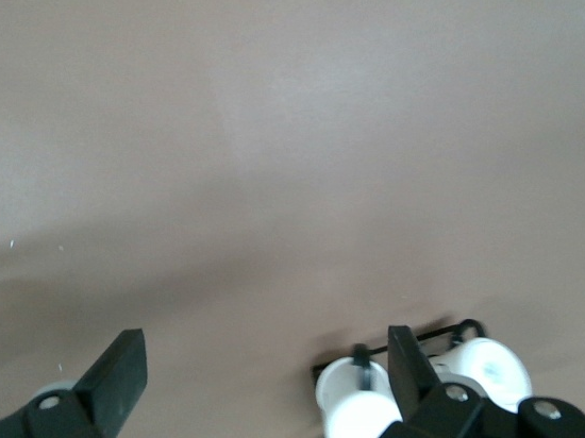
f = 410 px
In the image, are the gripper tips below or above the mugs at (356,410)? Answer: above
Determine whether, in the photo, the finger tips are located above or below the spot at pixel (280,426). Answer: above
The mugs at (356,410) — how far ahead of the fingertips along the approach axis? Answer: roughly 258 millimeters
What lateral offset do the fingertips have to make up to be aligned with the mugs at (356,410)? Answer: 81 millimeters right
